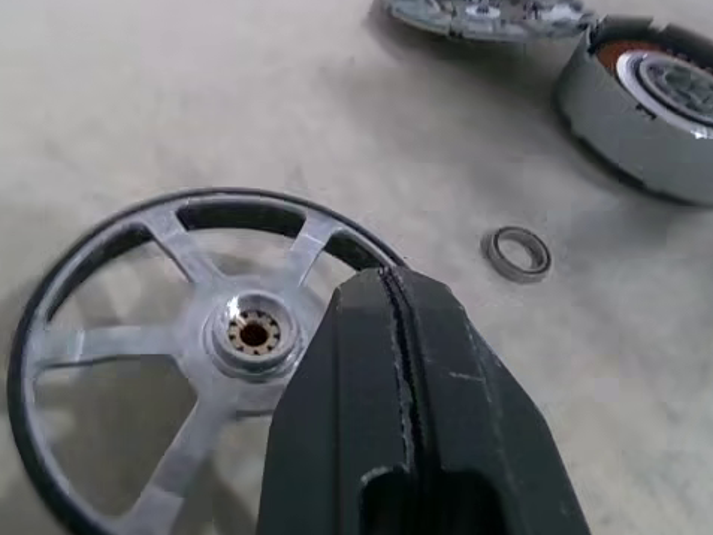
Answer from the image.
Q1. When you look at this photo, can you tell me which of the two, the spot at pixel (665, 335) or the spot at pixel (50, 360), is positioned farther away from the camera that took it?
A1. the spot at pixel (665, 335)

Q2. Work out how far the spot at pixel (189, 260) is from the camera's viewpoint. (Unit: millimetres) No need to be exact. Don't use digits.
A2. one hundred fourteen millimetres

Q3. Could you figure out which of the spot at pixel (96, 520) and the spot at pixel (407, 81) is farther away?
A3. the spot at pixel (407, 81)

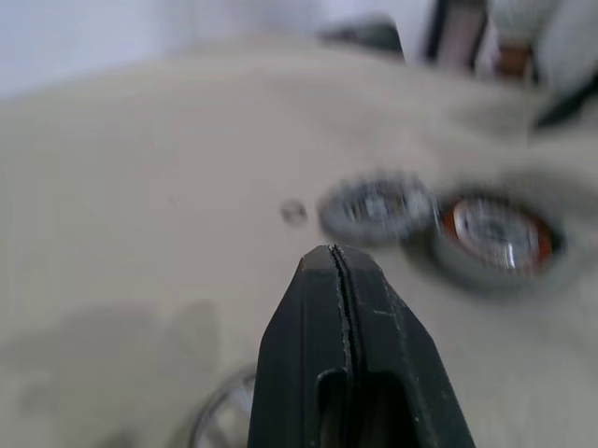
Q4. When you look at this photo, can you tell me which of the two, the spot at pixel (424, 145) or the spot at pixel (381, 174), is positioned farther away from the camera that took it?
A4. the spot at pixel (424, 145)

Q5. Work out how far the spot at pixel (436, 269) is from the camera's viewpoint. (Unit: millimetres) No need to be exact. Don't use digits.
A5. two hundred sixty-three millimetres

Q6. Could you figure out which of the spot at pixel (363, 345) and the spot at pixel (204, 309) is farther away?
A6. the spot at pixel (204, 309)

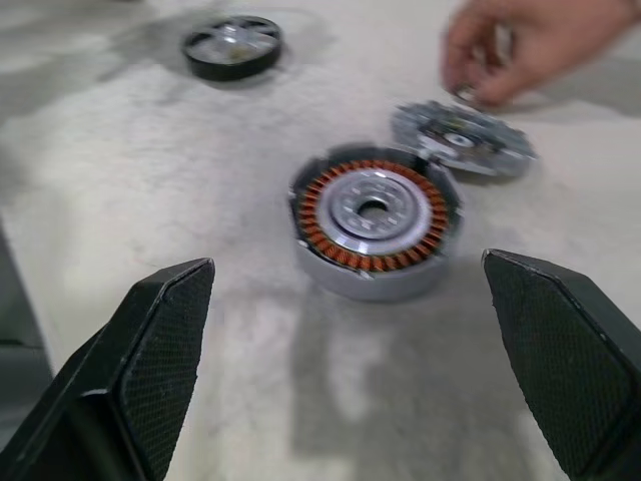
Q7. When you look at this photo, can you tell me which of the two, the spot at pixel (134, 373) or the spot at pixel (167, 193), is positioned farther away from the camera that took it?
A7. the spot at pixel (167, 193)

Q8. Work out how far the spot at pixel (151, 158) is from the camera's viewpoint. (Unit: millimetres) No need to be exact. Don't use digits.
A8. two hundred eighty-four millimetres

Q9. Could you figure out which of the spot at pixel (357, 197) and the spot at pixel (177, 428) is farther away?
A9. the spot at pixel (357, 197)

